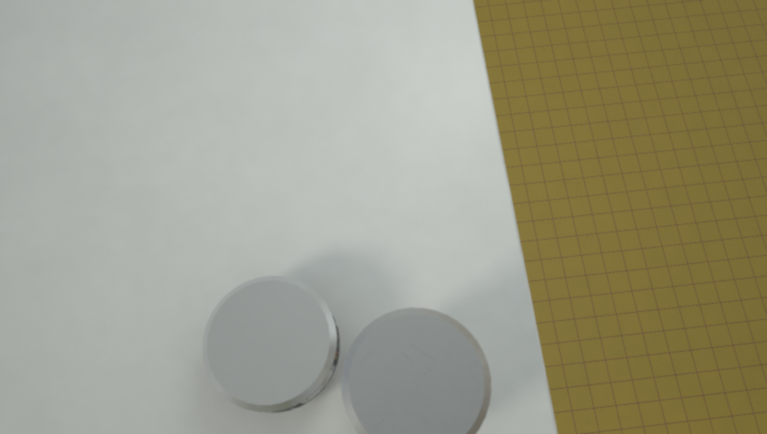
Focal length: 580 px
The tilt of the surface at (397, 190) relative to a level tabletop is 0°.
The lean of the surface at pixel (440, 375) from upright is 90°.
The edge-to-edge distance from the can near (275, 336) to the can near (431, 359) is 1.4 centimeters.
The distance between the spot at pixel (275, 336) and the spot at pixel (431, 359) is 12.0 centimeters.
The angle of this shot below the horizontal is 71°.
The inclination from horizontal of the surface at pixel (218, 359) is 0°.
